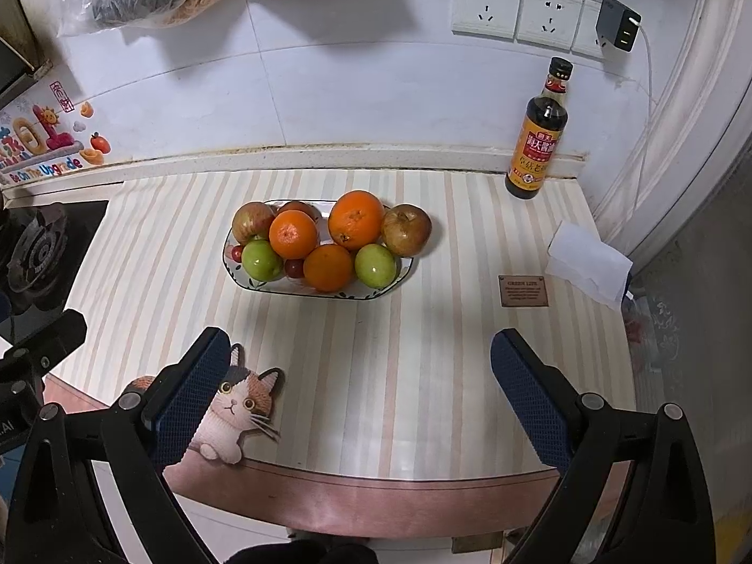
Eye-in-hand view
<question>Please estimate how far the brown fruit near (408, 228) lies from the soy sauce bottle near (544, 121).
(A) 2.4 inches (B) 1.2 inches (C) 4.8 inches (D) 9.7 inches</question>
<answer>D</answer>
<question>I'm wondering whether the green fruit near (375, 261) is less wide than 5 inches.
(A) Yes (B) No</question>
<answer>A</answer>
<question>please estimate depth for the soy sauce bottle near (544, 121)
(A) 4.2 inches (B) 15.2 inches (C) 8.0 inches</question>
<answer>B</answer>
